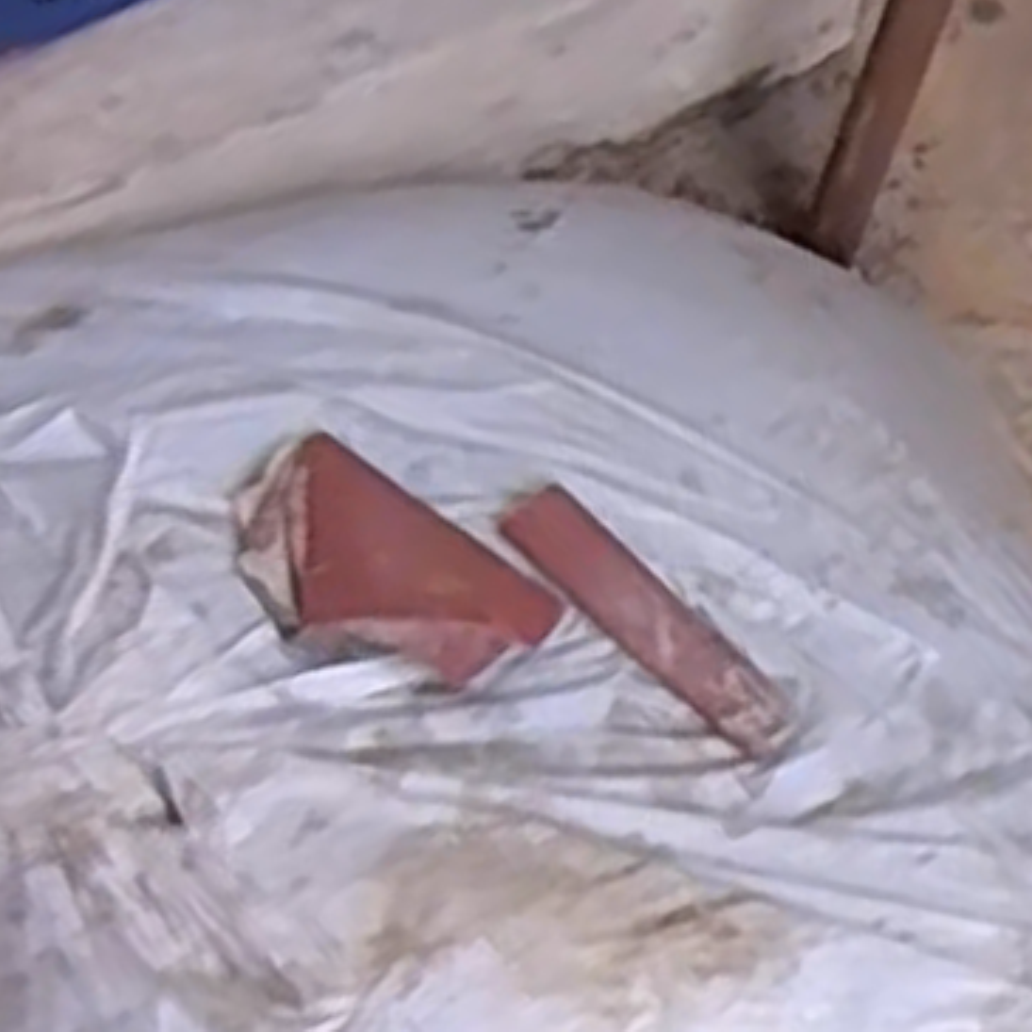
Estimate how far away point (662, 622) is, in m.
0.565
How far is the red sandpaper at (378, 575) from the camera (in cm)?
56.5
